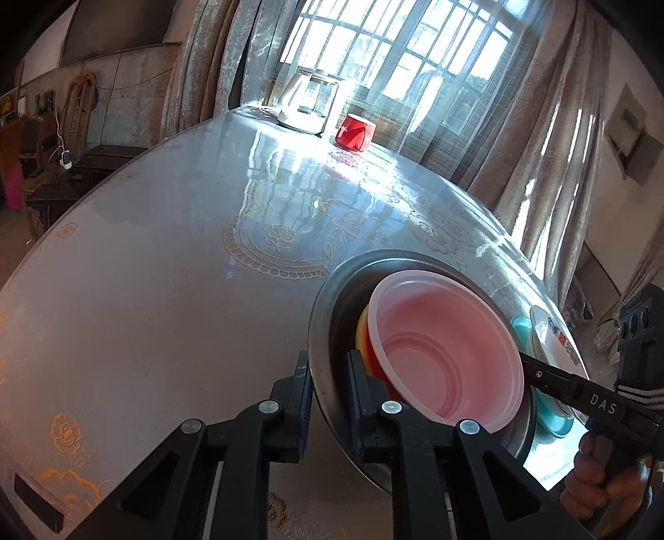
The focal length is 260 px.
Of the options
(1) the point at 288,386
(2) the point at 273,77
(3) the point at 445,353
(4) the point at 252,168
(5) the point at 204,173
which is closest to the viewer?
(1) the point at 288,386

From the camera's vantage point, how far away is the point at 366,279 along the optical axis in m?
0.160

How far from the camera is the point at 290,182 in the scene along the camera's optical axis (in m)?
0.339

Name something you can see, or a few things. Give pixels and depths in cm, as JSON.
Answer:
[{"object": "steel bowl", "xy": [328, 308], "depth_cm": 13.1}]

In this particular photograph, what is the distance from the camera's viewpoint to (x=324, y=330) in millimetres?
120

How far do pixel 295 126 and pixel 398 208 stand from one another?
1.192 feet

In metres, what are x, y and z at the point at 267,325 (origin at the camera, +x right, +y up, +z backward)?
(-0.045, -0.026, -0.178)

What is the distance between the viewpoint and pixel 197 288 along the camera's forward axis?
0.175 metres

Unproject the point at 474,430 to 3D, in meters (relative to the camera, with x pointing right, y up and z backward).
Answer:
(0.045, -0.044, -0.062)

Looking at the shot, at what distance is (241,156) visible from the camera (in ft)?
1.166

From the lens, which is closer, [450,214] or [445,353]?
[445,353]

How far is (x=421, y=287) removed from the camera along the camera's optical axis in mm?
169

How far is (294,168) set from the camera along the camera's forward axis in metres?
0.380

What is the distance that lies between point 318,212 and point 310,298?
14.3cm

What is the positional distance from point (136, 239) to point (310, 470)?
0.757ft

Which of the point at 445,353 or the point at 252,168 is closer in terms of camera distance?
the point at 445,353

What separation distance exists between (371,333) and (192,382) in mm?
109

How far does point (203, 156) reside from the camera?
0.319 meters
